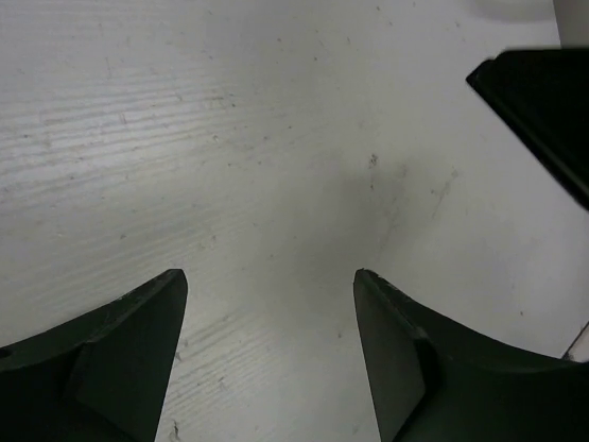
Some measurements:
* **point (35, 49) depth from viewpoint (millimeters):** 161
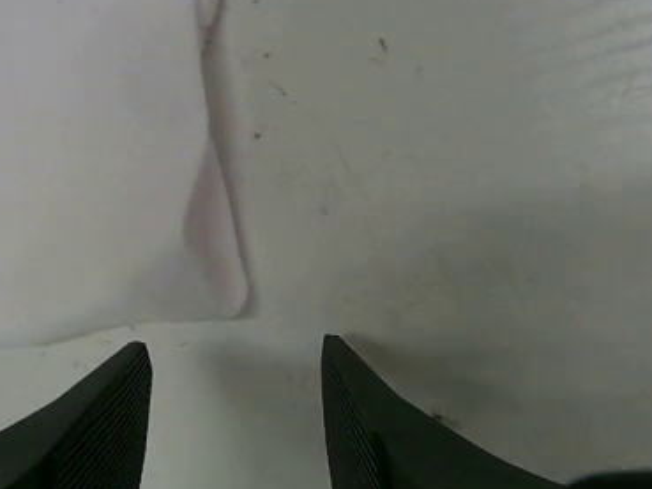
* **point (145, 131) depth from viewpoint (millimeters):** 174
